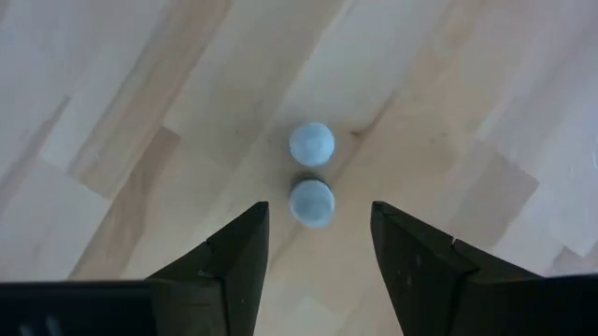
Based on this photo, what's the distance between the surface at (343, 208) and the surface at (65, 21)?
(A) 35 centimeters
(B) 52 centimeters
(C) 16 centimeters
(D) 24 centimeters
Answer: (C) 16 centimeters
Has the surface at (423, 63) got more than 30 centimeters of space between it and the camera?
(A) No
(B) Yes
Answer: (A) No
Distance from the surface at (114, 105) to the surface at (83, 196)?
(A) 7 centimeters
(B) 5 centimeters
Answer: (B) 5 centimeters
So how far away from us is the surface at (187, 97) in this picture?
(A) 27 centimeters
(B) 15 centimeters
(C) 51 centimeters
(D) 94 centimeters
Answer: (B) 15 centimeters
